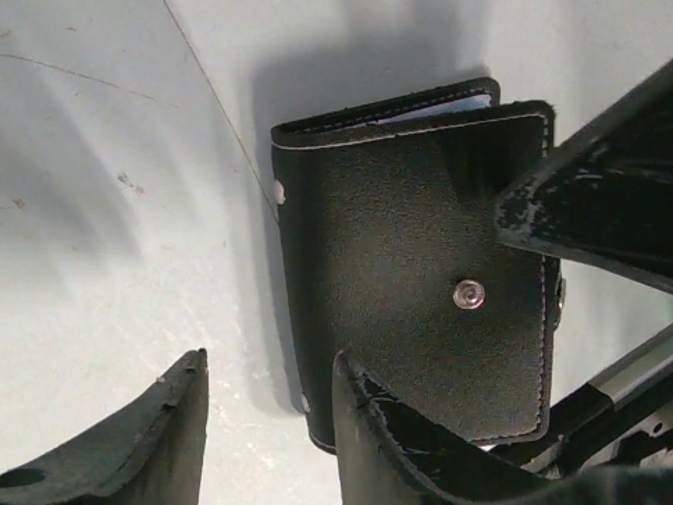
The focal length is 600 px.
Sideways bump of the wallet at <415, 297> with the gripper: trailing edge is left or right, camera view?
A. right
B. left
B
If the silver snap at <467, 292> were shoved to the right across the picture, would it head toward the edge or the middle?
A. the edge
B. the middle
A
